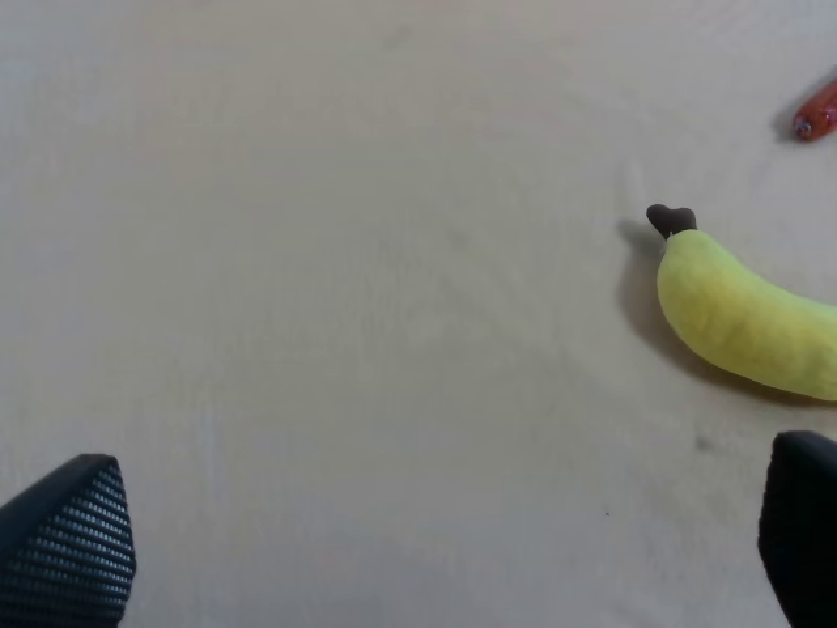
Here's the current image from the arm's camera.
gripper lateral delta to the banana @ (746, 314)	right: 15.8 centimeters
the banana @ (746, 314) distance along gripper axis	25.9 centimeters
